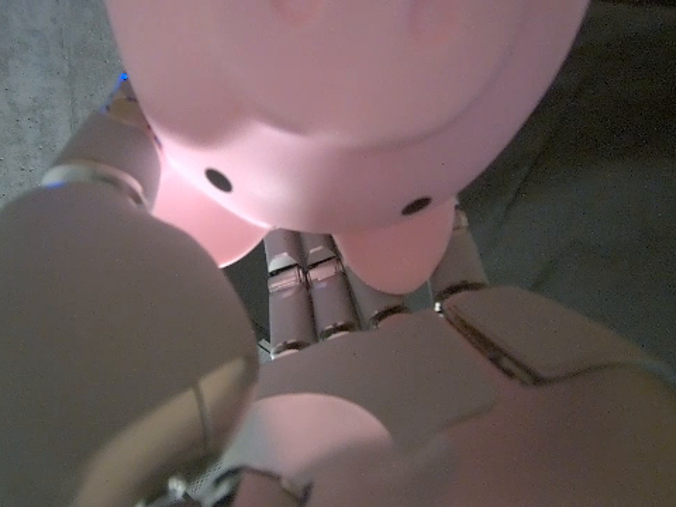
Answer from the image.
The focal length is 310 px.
(1) Which sits in front relative to the camera, point (633,175) or point (52,38)?
Solution: Point (633,175).
(2) what's the real distance point (559,86) to point (52,38)
[cm] No need to be exact. Write numbers in words.
Solution: Ninety-eight centimetres.
(3) Give the depth of point (618,207) relative to the camera. [cm] No need to be exact. Write numbers in words.
Solution: Forty-nine centimetres.
(4) What's the camera's distance to point (575,244)? [cm] No need to be exact. Write numbers in words.
Solution: Fifty-two centimetres.
(5) Please report the distance between the lens and point (559,86). [cm] No need to be exact. Write numbers in words.
Solution: Forty-eight centimetres.
